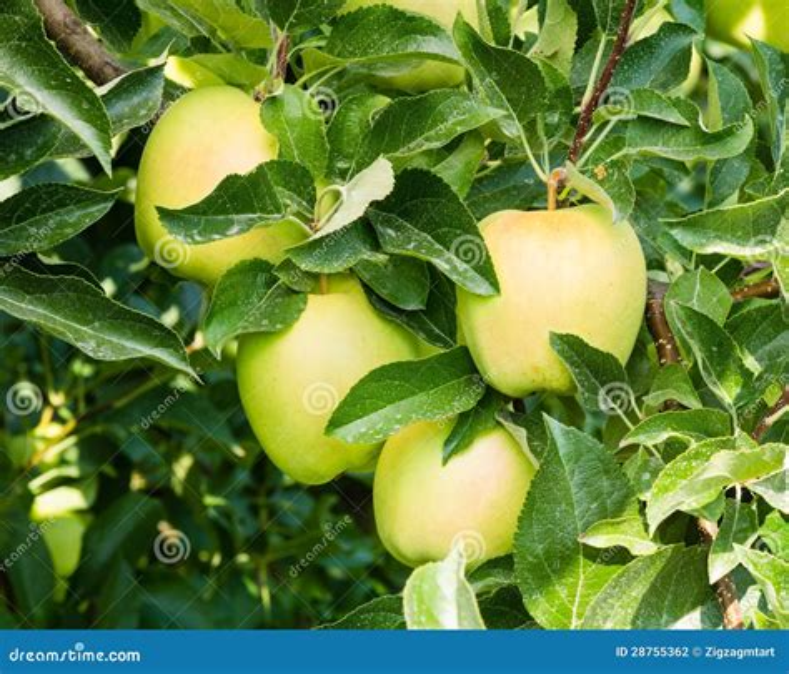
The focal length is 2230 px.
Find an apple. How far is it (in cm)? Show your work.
Location: (317, 380)
Edges: (278, 466), (358, 282)
Size in the image = sqrt((358 - 278)^2 + (466 - 282)^2) = 201 px
True size: about 8.4 cm
Distance from the camera = focal length * true size / size in the image = 2230 * 8.4 / 201 = 93.2 cm
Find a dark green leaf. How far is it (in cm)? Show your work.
Location: (250, 305)
Edges: (203, 327), (287, 287)
Size in the image = sqrt((287 - 203)^2 + (327 - 287)^2) = 93 px
True size: about 3.8 cm
Distance from the camera = focal length * true size / size in the image = 2230 * 3.8 / 93 = 91.1 cm
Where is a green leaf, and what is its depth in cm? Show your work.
Location: (563, 523)
Edges: (550, 628), (583, 433)
Size in the image = sqrt((583 - 550)^2 + (628 - 433)^2) = 198 px
True size: about 7.8 cm
Distance from the camera = focal length * true size / size in the image = 2230 * 7.8 / 198 = 87.8 cm
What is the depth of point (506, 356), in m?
0.910
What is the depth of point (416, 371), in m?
0.924
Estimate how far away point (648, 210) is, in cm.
105.2
